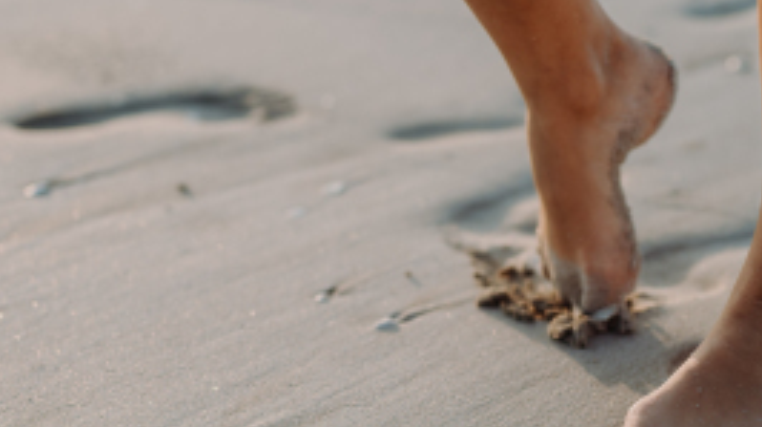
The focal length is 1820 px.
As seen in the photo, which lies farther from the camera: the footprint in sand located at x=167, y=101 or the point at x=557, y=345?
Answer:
The footprint in sand located at x=167, y=101.
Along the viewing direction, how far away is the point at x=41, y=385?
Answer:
106.5 centimeters.
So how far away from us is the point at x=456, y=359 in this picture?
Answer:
108.0 centimeters.
